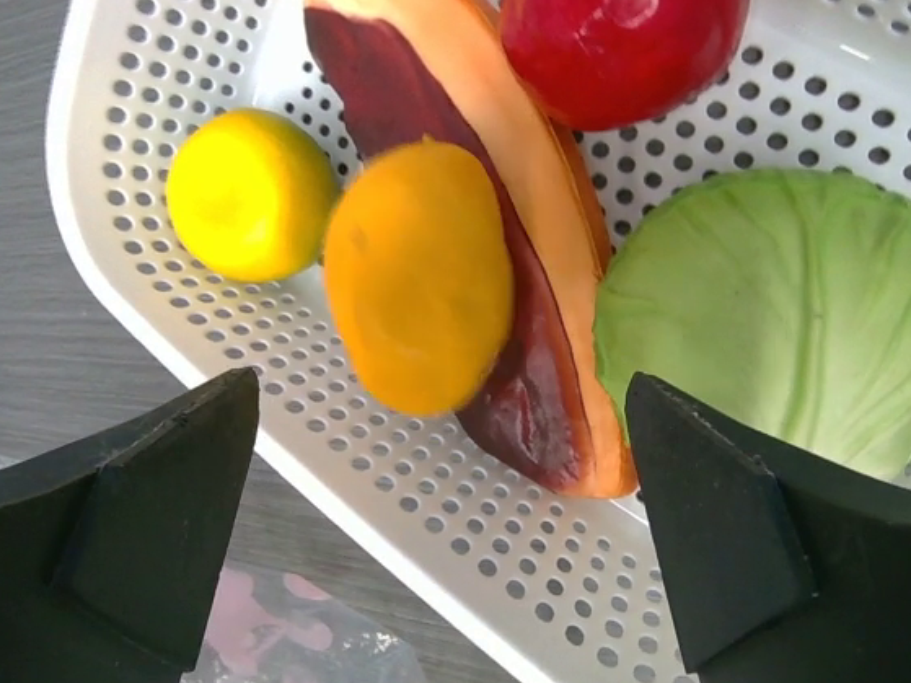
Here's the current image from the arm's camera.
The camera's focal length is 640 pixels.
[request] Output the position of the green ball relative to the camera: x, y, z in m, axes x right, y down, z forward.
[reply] (0.081, 0.000, 0.154)
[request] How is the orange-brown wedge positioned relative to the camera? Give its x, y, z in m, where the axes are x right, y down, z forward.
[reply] (0.009, -0.067, 0.240)
